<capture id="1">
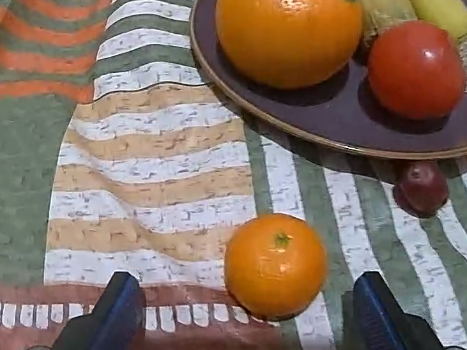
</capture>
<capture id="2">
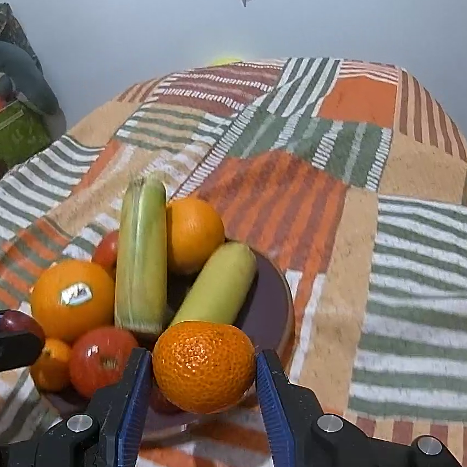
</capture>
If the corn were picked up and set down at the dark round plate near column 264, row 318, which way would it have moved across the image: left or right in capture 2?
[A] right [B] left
A

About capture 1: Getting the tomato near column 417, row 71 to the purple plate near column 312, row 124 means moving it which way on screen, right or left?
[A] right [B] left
B

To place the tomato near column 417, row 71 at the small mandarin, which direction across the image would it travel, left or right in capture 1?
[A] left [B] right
A

